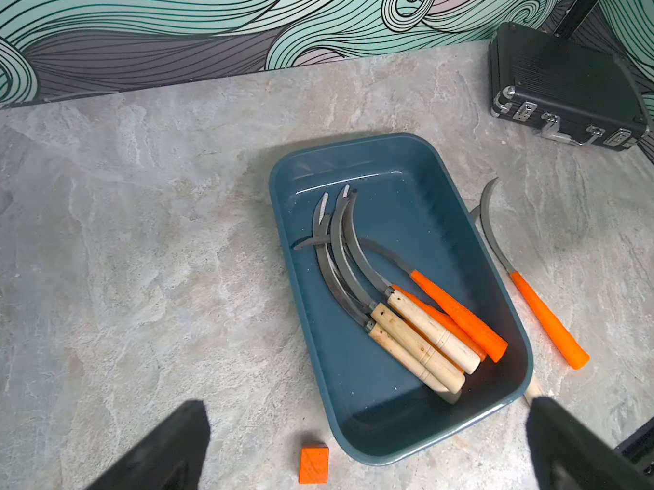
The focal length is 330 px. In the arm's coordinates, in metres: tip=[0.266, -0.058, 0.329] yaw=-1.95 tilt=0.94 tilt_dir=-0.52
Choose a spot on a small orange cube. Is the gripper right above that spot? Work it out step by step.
Small orange cube: pixel (313, 465)
Spot straight below the gripper: (321, 399)
Offset right in the image ≈ -0.003 m
Offset up in the image ≈ -0.056 m
Image right, in the arm's axes = (cos(yaw), sin(yaw)) = (cos(-1.95), sin(-1.95)) = (-0.370, -0.929)
Image up, in the arm's axes = (-sin(yaw), cos(yaw)) = (0.929, -0.370)
Move = offset right × image right + offset up × image up = -0.003 × (-0.370, -0.929) + (-0.056) × (0.929, -0.370) = (-0.051, 0.024) m
Target = tip + move = (0.266, -0.058) + (-0.051, 0.024) = (0.215, -0.034) m
Length of the move = √((-0.051)² + 0.024²) = 0.056 m
Lined up (within 0.02 m)? 0.056 ≥ 0.02, so no
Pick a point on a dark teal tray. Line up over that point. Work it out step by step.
Dark teal tray: pixel (387, 417)
Spot straight below the gripper: (321, 399)
Offset right in the image ≈ 0.081 m
Offset up in the image ≈ -0.018 m
Image right, in the arm's axes = (cos(yaw), sin(yaw)) = (cos(-1.95), sin(-1.95)) = (-0.370, -0.929)
Image up, in the arm's axes = (-sin(yaw), cos(yaw)) = (0.929, -0.370)
Move = offset right × image right + offset up × image up = 0.081 × (-0.370, -0.929) + (-0.018) × (0.929, -0.370) = (-0.047, -0.069) m
Target = tip + move = (0.266, -0.058) + (-0.047, -0.069) = (0.219, -0.127) m
Length of the move = √((-0.047)² + (-0.069)²) = 0.083 m
Lined up already (within 0.02 m)? 0.083 ≥ 0.02, so no
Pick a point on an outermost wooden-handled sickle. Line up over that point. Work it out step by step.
Outermost wooden-handled sickle: pixel (426, 324)
Spot straight below the gripper: (321, 399)
Offset right in the image ≈ 0.129 m
Offset up in the image ≈ 0.078 m
Image right, in the arm's axes = (cos(yaw), sin(yaw)) = (cos(-1.95), sin(-1.95)) = (-0.370, -0.929)
Image up, in the arm's axes = (-sin(yaw), cos(yaw)) = (0.929, -0.370)
Move = offset right × image right + offset up × image up = 0.129 × (-0.370, -0.929) + 0.078 × (0.929, -0.370) = (0.025, -0.149) m
Target = tip + move = (0.266, -0.058) + (0.025, -0.149) = (0.291, -0.207) m
Length of the move = √(0.025² + (-0.149)²) = 0.151 m
Lined up already (within 0.02 m)? 0.151 ≥ 0.02, so no
